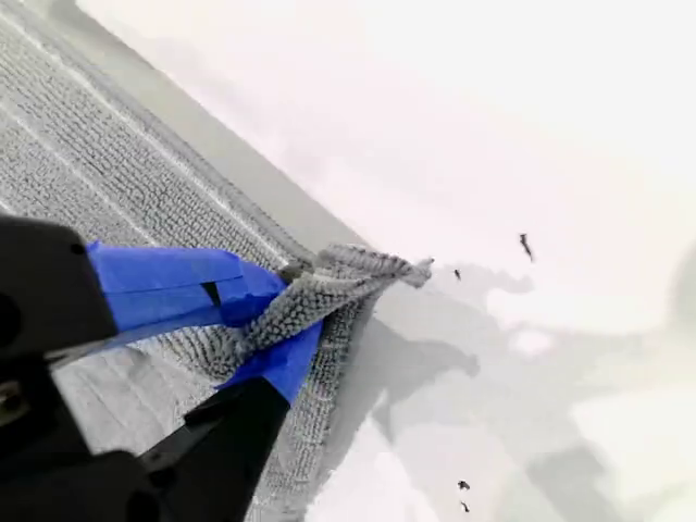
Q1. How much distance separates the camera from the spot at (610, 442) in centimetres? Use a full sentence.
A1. The depth of the spot at (610, 442) is 14.4 cm.

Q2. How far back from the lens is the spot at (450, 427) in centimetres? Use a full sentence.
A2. The camera sees the spot at (450, 427) at a depth of 16.3 cm.

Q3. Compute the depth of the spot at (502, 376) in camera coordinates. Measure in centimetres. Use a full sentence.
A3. The distance between the lens and the spot at (502, 376) is 14.9 cm.

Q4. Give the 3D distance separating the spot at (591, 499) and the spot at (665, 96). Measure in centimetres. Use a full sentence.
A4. The spot at (591, 499) and the spot at (665, 96) sit about 12.0 cm from each other.

